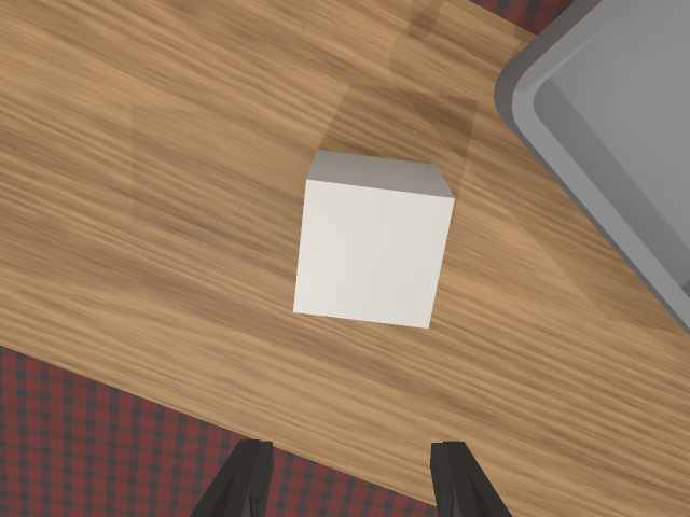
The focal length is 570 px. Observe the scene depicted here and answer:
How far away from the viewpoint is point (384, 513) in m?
0.318

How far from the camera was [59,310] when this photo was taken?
27.5 centimetres

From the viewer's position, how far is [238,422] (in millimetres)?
296

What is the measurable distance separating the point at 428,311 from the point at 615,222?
0.081 m

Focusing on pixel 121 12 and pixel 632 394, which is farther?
pixel 632 394

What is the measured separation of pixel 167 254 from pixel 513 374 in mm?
176

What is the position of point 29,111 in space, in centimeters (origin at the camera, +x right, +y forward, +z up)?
(-13.1, 23.9, 6.1)

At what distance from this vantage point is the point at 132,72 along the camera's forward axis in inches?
9.14

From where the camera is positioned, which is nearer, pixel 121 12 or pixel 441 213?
pixel 441 213

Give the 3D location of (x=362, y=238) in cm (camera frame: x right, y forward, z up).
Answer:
(0.6, 20.2, 0.7)

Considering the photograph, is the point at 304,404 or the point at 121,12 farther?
the point at 304,404

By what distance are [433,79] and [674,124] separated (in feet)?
0.328

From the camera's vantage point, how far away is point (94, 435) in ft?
0.994

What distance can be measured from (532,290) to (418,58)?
0.116 meters

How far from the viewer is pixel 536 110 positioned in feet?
0.755

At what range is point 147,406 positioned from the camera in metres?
0.295

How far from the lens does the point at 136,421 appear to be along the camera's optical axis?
299mm
